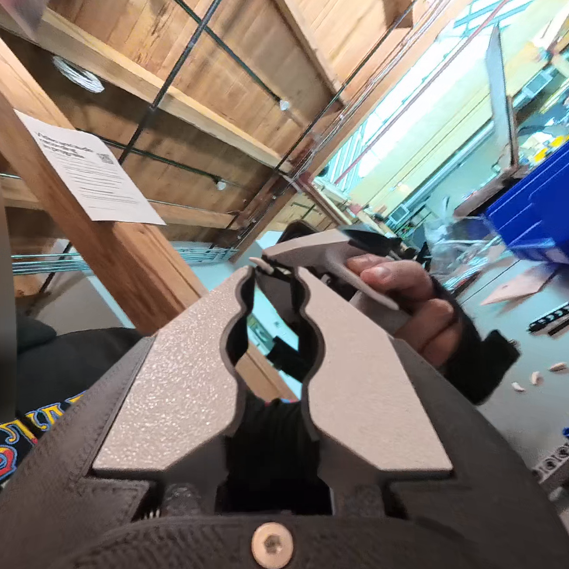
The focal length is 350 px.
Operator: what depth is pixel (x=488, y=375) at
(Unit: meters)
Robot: 0.214 m, roughly.
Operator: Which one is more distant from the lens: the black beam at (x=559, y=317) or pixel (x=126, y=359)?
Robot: The black beam at (x=559, y=317) is the farther one.
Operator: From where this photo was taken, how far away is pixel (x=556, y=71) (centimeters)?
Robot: Roughly 453.2 cm from the viewpoint.
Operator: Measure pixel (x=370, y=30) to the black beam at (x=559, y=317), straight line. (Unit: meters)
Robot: It comes to 5.459 m.
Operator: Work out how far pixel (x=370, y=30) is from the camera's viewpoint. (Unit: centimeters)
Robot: It's roughly 466.3 cm from the lens.
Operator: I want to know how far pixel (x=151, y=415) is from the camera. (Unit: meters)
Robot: Close to 0.070 m.
